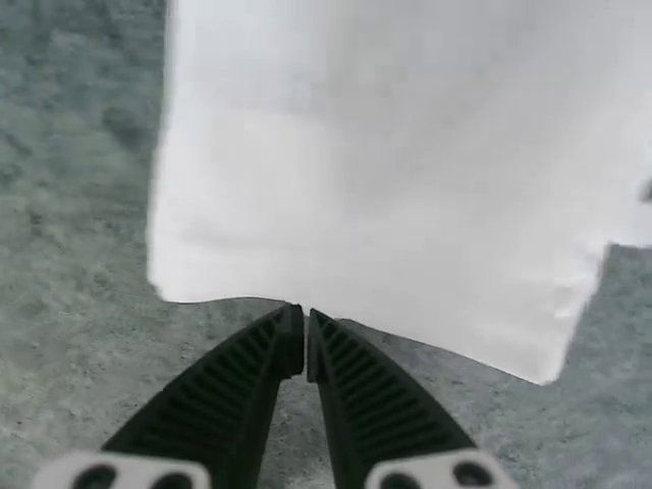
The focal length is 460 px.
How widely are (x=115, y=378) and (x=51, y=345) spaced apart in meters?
0.032

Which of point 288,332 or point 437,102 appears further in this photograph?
point 437,102

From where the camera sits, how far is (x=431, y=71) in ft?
0.459

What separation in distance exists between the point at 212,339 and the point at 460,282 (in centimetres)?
11.0

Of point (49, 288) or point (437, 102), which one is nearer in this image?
point (437, 102)

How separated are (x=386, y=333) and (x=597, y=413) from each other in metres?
0.109

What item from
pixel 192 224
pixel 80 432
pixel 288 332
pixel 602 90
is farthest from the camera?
pixel 80 432

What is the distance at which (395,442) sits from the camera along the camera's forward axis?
0.083 metres

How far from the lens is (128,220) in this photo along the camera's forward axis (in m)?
0.173

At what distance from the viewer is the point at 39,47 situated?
0.142 meters

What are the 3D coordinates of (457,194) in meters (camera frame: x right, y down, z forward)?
(0.042, -0.018, 0.160)

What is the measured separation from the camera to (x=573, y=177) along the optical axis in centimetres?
15.4

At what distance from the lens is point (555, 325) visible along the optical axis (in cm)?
18.7

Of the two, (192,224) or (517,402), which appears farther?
(517,402)

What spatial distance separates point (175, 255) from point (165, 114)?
5.5 cm

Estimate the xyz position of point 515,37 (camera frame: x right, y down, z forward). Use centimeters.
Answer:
(5.2, -6.0, 13.3)

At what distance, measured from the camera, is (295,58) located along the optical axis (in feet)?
0.459

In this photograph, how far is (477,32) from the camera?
0.133m

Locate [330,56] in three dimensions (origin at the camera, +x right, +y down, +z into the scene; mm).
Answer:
(-2, -57, 139)

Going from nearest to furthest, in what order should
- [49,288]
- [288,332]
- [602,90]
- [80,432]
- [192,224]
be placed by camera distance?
[288,332]
[602,90]
[192,224]
[49,288]
[80,432]

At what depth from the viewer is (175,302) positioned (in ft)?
0.632

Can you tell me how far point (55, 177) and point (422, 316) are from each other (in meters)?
0.148

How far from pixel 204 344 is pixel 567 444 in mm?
182
